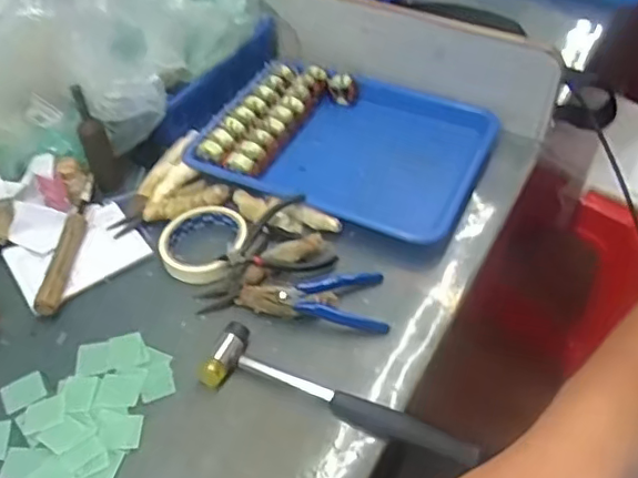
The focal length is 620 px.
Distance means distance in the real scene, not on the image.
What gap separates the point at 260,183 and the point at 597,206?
0.67m

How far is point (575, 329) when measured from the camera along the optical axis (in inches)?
48.69

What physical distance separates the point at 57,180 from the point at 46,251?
0.264 feet

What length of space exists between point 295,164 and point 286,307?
9.22 inches

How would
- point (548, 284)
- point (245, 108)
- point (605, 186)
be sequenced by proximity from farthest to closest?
point (548, 284), point (605, 186), point (245, 108)

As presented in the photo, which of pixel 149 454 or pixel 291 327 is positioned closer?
pixel 149 454

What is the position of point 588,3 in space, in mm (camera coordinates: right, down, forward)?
(454, -396, 1033)

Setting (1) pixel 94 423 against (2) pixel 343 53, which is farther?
(2) pixel 343 53

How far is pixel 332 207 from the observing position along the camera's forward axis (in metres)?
0.69

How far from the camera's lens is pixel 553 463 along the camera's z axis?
10.25 inches

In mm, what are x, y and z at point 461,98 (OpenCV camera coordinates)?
(183, -181, 792)

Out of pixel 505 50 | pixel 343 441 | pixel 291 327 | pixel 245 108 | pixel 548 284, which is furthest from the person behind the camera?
pixel 548 284

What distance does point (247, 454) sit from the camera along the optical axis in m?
0.54

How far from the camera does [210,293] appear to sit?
2.073 feet

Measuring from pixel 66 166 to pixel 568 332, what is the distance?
98.4cm

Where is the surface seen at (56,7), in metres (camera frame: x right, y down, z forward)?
(-0.253, -0.224, 0.591)

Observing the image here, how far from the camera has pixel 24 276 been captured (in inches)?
25.64

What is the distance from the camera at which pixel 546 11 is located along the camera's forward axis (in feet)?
3.49

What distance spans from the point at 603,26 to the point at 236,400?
2.984 feet

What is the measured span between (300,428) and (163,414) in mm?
122

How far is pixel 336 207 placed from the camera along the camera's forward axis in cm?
69.0

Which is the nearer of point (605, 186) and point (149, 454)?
point (149, 454)

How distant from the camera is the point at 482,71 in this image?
743 millimetres
